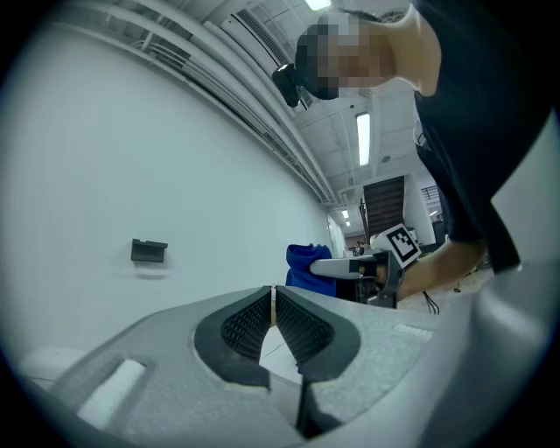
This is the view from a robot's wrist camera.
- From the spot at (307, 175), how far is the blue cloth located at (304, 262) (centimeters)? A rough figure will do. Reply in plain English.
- The Euclidean distance from the spot at (307, 175) to the blue cloth located at (304, 262) measures 276 centimeters.
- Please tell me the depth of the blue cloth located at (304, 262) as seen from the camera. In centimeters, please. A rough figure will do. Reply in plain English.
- The z-distance from the camera to the blue cloth located at (304, 262) is 20 centimeters.
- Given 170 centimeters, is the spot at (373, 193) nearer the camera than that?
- nope
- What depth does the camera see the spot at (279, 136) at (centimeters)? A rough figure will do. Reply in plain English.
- In this image, the depth of the spot at (279, 136) is roughly 155 centimeters.
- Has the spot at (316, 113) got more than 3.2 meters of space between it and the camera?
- nope
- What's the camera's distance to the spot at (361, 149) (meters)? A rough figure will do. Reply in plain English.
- From where the picture was taken, the spot at (361, 149) is about 1.76 meters away.
